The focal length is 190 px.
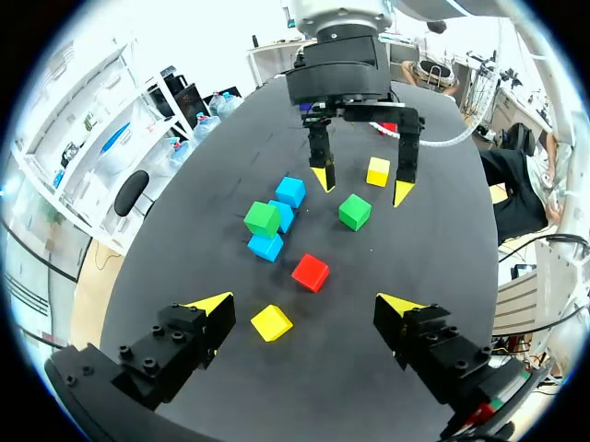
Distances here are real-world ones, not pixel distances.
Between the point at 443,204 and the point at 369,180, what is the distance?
0.424 ft

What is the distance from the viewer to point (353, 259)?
232 mm

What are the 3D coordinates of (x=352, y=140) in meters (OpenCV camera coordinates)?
(0.094, -0.163, 0.340)

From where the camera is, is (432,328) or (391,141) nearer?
(432,328)

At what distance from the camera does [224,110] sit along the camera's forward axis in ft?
4.64

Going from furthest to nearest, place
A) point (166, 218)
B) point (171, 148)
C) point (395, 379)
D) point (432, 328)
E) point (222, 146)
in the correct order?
point (171, 148) → point (222, 146) → point (166, 218) → point (395, 379) → point (432, 328)

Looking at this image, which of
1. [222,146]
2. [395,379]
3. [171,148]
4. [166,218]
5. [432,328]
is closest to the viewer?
[432,328]

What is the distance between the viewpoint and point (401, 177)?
17.4cm

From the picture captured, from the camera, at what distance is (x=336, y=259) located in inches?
9.29

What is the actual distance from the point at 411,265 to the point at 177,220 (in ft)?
1.30

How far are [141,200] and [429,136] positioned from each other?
142.9 centimetres

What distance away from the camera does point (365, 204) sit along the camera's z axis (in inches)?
9.18

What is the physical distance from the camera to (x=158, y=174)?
125.5cm

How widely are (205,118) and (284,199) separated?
1547 millimetres

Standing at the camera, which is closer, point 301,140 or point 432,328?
point 432,328

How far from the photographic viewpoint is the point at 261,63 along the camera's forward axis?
2.13 metres

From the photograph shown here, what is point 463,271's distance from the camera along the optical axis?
192mm

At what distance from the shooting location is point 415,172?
0.539ft

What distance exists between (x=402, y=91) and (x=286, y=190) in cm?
52.6

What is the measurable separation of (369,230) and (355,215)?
0.04 metres

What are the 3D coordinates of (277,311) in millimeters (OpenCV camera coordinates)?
(-28, 94, 195)

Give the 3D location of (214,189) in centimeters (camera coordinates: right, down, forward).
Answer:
(-16.9, -6.8, 33.6)

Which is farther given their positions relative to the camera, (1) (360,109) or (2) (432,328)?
(1) (360,109)
